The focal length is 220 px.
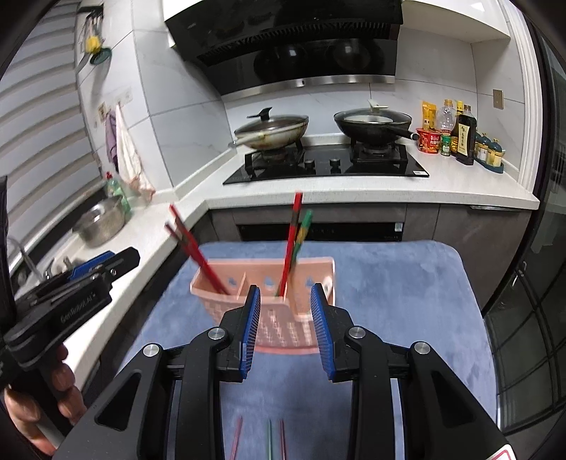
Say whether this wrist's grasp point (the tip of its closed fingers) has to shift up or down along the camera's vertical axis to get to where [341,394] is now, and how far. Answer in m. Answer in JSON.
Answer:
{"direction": "down", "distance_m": 0.188}

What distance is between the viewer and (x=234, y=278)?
1.046ft

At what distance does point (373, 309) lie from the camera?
0.352 meters

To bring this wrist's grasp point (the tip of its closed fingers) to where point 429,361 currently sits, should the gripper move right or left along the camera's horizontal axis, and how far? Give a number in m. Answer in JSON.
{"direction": "right", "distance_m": 0.050}

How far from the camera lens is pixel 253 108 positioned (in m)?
1.041

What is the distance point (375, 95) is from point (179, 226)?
1.086 metres

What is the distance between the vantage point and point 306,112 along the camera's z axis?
39.53 inches

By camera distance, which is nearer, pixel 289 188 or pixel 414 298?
pixel 414 298

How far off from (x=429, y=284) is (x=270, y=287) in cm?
31.2

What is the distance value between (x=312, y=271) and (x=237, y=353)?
0.222m

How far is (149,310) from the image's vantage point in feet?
1.631

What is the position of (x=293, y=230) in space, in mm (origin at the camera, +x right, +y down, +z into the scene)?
(10, -9, 255)

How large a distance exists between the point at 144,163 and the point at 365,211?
0.839m

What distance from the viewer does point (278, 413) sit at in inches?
9.45

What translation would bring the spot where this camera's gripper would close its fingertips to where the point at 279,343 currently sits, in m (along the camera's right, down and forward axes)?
(-0.008, 0.123, 0.177)

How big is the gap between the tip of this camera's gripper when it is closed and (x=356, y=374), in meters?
0.071

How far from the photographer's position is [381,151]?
76.5 centimetres

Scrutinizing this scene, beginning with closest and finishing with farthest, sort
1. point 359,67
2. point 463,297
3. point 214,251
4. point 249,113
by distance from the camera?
point 463,297, point 214,251, point 359,67, point 249,113

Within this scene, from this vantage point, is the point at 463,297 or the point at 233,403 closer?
the point at 233,403

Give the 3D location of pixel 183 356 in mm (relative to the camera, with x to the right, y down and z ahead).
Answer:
(-39, 46, 69)

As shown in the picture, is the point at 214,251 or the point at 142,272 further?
the point at 214,251

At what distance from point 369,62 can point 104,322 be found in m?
1.286

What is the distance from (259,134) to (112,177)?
714 mm

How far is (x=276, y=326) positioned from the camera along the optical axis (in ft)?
0.890

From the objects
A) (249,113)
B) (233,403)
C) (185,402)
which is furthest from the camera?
(249,113)

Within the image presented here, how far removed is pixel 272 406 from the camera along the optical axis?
0.250m

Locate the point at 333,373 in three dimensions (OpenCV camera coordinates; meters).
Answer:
(0.017, 0.047, 0.064)
